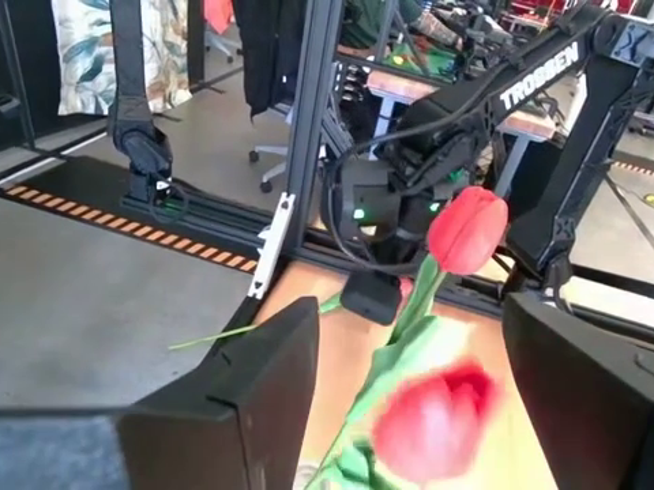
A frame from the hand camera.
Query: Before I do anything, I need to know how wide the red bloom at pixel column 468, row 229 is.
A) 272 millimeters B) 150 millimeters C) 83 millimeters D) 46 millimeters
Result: D
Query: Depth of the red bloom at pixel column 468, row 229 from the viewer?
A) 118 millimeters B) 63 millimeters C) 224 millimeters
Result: C
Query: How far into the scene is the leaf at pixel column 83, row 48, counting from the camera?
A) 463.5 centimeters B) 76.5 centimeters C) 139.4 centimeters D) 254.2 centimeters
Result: D
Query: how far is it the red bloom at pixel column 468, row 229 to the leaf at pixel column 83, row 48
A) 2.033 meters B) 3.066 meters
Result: B
